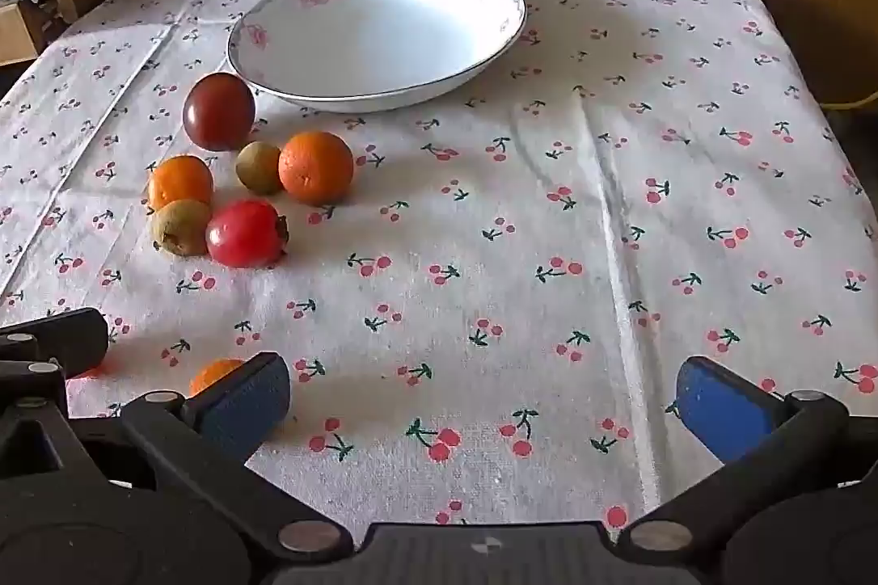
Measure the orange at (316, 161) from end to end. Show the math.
Physical size ≈ 3.3 cm
Opposite edges: (316, 132), (316, 204)
Apparent size = 204 − 132 = 72 px
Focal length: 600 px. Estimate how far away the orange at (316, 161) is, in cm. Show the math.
Depth = focal length × physical size ÷ apparent size = 600 × 3.3 ÷ 72 = 27.5 cm
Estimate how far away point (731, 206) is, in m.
0.266
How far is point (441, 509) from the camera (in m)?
0.177
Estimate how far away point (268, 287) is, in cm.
24.4
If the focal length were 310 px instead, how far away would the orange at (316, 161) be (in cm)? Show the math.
Depth = focal length × physical size ÷ apparent size = 310 × 3.3 ÷ 72 = 14.2 cm
